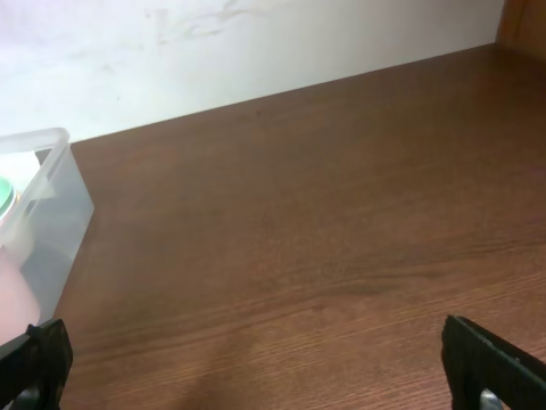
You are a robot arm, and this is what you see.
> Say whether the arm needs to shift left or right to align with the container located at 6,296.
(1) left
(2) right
(1)
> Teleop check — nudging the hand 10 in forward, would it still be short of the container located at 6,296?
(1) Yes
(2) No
(2)
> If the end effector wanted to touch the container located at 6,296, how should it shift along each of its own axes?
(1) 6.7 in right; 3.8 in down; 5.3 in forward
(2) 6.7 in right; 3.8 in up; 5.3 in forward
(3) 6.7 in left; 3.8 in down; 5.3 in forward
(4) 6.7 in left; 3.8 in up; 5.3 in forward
(3)
